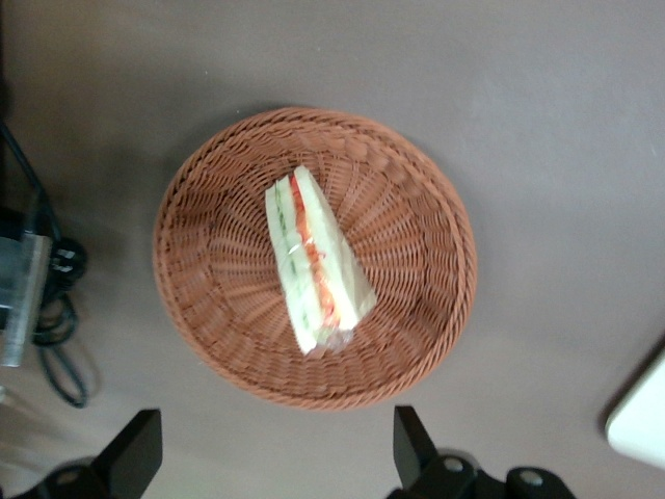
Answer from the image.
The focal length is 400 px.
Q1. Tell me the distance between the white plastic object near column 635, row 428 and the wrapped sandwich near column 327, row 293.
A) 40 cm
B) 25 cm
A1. A

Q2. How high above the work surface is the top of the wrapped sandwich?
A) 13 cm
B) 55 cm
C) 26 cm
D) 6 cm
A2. A

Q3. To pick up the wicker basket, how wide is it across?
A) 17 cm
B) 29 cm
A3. B

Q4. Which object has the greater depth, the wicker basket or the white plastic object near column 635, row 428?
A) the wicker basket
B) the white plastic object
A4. B

